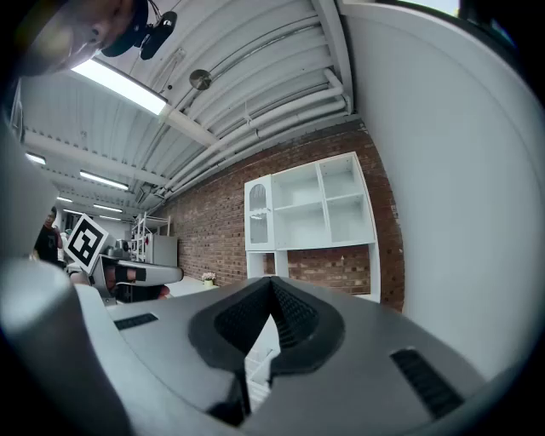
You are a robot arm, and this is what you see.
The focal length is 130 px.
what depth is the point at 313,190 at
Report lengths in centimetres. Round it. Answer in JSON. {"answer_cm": 118}
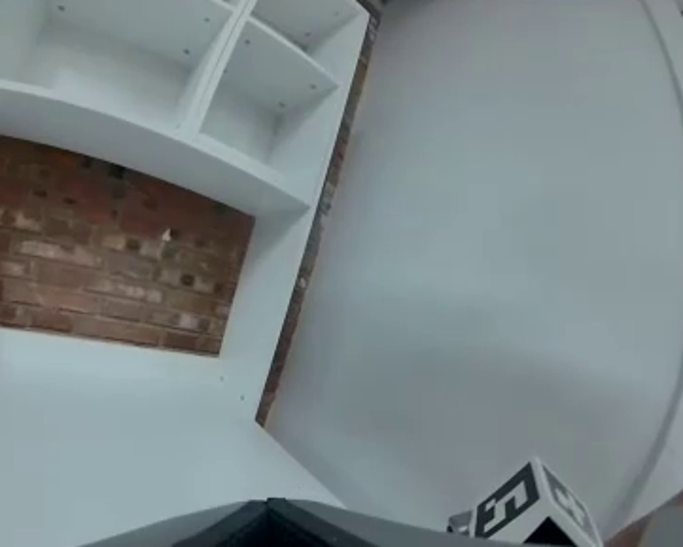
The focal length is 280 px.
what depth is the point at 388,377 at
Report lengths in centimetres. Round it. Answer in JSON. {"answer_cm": 77}
